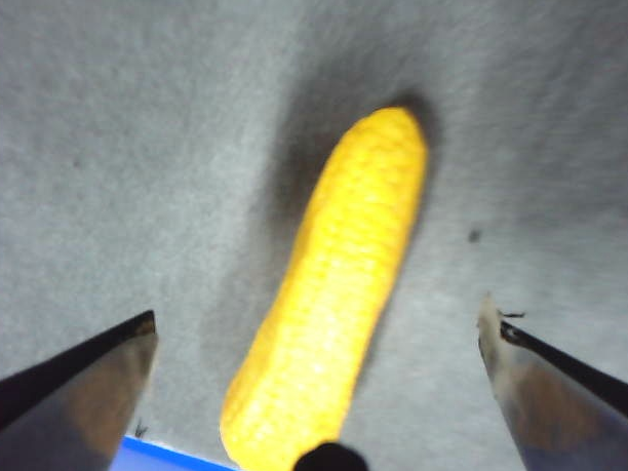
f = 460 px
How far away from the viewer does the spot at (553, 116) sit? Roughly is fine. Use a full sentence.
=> The distance between the lens and the spot at (553, 116) is 156 millimeters.
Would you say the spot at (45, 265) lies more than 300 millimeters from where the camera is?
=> Nope
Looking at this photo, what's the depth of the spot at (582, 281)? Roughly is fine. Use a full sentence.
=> The spot at (582, 281) has a depth from the camera of 167 millimeters.
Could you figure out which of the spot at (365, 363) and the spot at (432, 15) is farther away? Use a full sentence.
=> Seen from the camera, of the spot at (365, 363) and the spot at (432, 15) the further one is the spot at (365, 363).
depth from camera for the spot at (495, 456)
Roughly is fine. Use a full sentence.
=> The spot at (495, 456) lies at roughly 188 millimeters from the camera.
